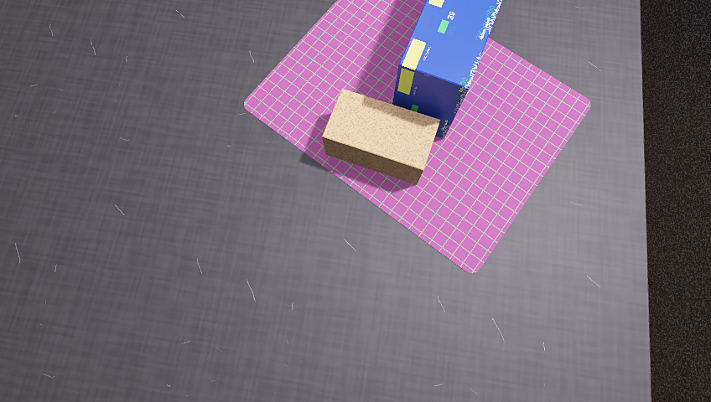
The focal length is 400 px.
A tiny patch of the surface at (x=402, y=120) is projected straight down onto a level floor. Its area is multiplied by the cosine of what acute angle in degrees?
0 degrees

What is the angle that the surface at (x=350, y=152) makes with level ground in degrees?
90 degrees

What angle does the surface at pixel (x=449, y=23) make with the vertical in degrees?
90 degrees

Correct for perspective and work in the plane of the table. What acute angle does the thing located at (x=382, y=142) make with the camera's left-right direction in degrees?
20 degrees

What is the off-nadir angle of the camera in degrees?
15 degrees

